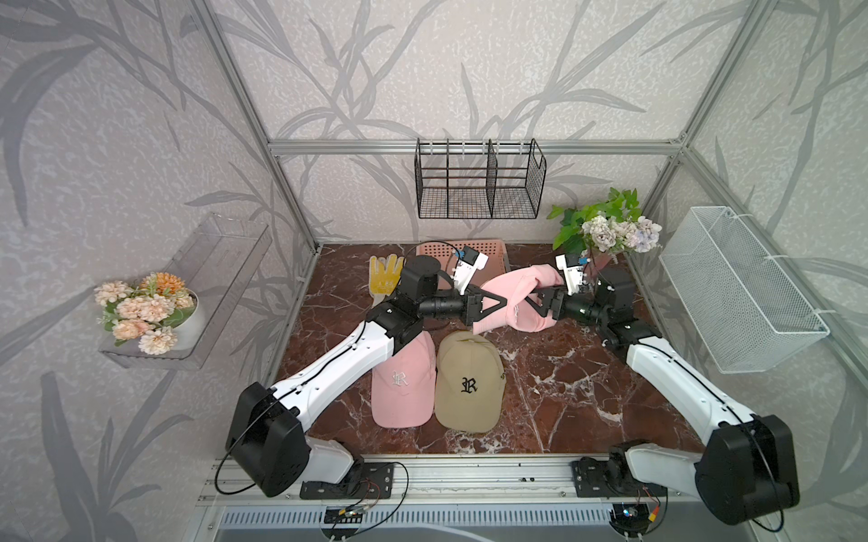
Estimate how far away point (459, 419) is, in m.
0.834
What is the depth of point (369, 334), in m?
0.536
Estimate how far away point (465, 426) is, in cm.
82.2
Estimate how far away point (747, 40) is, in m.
0.749
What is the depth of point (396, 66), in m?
0.825
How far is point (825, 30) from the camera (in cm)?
61.6
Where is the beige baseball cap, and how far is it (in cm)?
(470, 382), 83.1 cm
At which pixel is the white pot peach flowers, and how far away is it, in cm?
(160, 312), 51.8 cm
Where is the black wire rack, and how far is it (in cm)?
(453, 180), 106.7 cm
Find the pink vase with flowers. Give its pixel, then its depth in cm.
(609, 230), 85.2 cm
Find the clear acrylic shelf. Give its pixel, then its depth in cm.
(220, 261), 75.8 cm
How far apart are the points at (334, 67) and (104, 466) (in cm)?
90.9
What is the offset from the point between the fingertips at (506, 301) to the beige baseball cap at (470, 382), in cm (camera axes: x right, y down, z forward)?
-6.8, 21.6, 14.4
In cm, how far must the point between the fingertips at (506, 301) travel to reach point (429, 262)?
19.5
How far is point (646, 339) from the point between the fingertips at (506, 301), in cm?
25.9
